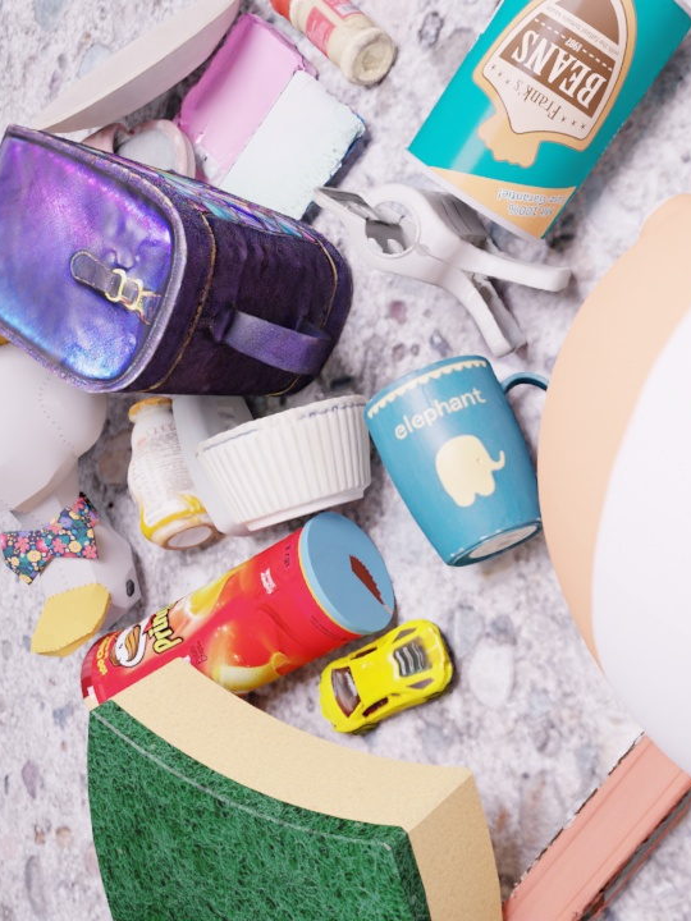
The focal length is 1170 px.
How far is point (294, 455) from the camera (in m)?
0.719
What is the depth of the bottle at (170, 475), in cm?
84.7
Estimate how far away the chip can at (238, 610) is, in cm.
77.8
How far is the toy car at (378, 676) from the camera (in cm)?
73.1
